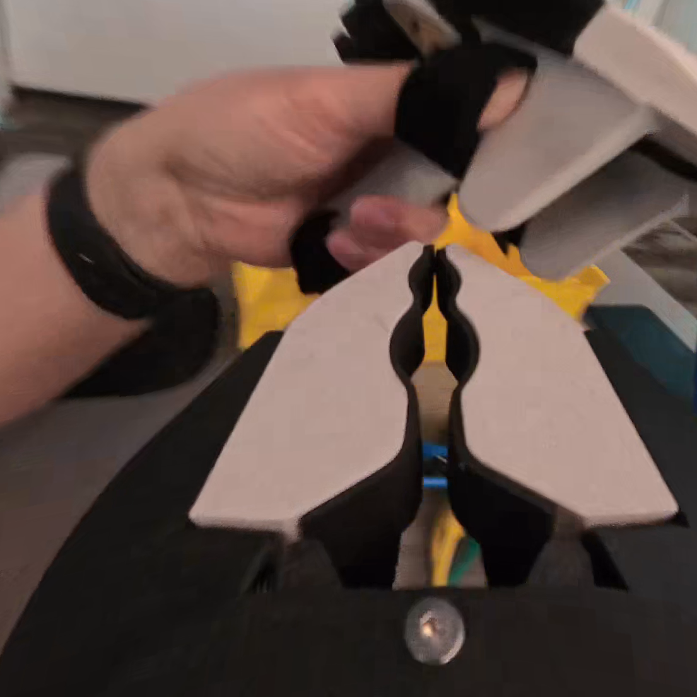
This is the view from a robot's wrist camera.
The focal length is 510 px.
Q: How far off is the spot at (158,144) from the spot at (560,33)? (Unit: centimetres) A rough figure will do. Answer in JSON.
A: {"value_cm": 12}
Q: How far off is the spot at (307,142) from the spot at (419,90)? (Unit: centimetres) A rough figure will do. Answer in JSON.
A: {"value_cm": 4}
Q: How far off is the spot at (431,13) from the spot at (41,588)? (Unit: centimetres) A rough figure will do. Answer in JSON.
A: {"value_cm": 15}
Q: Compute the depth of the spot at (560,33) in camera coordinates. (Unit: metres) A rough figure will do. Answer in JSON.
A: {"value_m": 0.10}
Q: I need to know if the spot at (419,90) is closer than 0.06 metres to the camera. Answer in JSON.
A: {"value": false}
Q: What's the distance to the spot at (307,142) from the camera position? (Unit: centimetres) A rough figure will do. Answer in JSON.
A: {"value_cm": 15}
